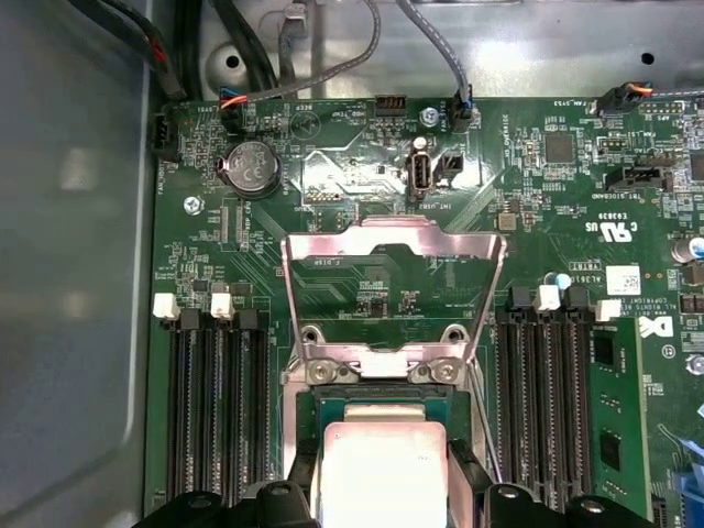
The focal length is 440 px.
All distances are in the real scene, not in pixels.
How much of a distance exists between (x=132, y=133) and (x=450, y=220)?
0.126 m

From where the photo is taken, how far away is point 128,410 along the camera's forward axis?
158mm

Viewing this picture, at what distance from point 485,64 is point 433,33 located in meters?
0.085

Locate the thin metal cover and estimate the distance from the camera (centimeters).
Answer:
[363, 243], 12.2 centimeters

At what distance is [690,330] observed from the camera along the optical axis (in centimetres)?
16.7

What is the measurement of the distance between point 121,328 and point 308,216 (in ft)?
0.261

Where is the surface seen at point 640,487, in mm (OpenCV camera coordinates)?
(89, 67, 133)

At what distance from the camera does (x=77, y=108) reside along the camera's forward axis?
13.0cm

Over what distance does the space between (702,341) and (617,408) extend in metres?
0.055

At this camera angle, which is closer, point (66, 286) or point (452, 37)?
point (66, 286)

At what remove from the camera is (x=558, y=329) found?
161 mm

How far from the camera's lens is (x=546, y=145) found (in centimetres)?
17.4

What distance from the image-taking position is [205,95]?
0.195 meters

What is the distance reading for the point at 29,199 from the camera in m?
0.110

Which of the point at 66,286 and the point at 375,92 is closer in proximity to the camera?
the point at 66,286

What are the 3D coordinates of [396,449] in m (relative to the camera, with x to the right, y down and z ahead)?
(0.014, 0.056, 0.135)

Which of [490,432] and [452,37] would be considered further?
[452,37]

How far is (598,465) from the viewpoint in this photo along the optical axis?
0.154 m
